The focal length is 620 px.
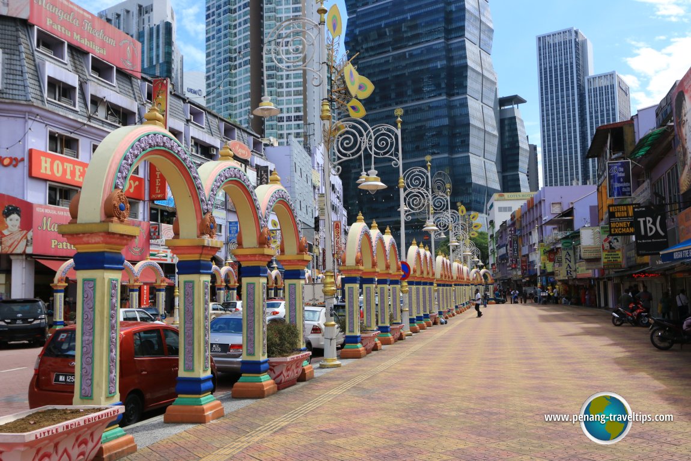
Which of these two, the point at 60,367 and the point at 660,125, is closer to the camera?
the point at 60,367

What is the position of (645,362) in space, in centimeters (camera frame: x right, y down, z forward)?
(675, 296, 1392)

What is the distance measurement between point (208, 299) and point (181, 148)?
7.50 ft

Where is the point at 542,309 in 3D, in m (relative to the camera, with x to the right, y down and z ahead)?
(15.40, 6.14, 48.28)

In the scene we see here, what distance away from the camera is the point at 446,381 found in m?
11.9

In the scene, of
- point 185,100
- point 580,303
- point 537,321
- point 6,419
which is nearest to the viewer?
point 6,419

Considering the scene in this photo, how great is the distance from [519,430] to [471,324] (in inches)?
1007

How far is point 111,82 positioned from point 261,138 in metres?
27.1

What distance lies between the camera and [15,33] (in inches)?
1152

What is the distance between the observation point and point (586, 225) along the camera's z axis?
2082 inches

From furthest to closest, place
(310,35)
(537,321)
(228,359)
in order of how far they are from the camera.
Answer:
(537,321) > (310,35) > (228,359)

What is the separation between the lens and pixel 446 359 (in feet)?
52.5

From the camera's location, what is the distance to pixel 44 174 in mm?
29062

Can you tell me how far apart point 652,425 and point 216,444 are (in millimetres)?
5388

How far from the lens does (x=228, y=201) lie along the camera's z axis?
1783 inches

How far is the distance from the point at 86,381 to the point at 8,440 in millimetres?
1687

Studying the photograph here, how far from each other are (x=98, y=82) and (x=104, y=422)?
105ft

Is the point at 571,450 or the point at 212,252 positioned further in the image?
the point at 212,252

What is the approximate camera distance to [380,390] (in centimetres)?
1103

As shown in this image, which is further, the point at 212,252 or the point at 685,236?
the point at 685,236

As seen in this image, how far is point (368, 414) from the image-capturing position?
889cm

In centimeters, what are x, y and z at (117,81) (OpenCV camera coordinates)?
(-1344, -878, 3647)

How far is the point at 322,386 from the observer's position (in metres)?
11.8
